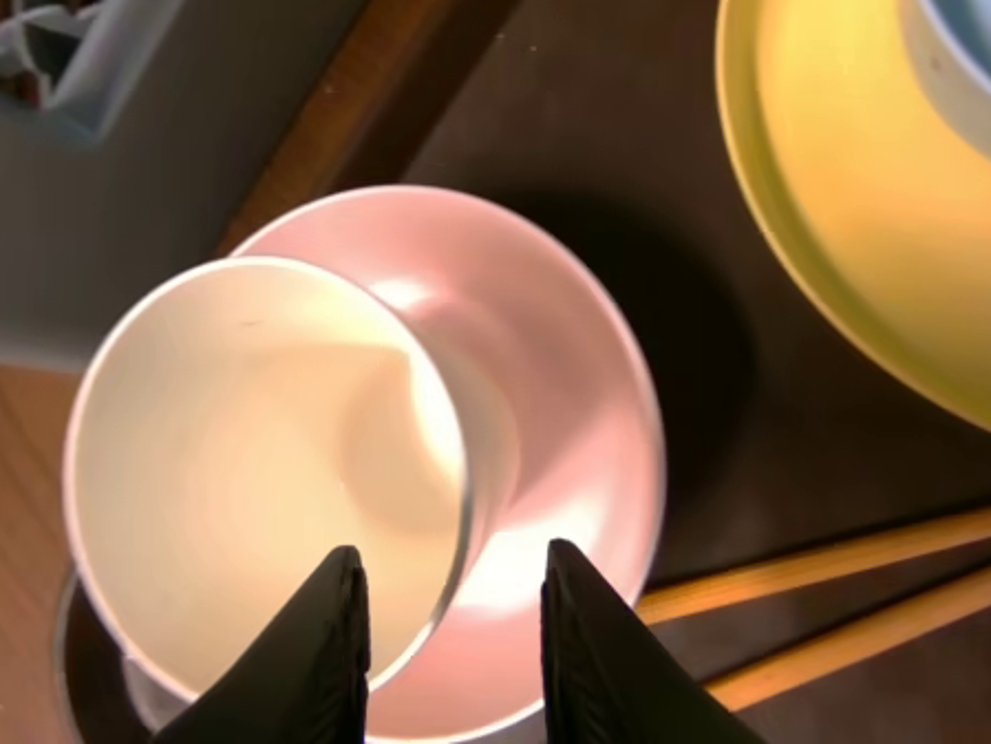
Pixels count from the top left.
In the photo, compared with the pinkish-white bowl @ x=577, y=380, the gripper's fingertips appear lower.
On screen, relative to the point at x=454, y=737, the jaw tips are higher.
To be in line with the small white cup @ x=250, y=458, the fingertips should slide 4 cm left.
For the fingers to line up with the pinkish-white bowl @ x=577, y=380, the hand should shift 3 cm right.
